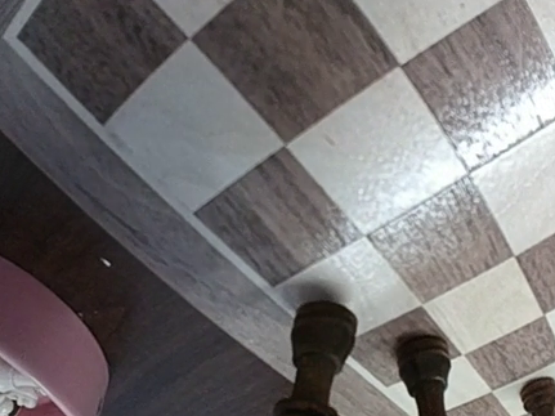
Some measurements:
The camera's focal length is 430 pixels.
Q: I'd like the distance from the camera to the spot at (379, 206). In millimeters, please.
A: 100 millimeters.
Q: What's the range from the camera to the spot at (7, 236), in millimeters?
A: The camera is 150 millimeters from the spot at (7, 236).
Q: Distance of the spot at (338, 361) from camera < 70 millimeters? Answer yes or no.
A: no
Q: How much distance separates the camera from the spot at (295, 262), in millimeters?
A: 112 millimeters.
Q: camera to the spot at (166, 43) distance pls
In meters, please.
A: About 0.083 meters.
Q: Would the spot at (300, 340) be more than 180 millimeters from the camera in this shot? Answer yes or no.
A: no
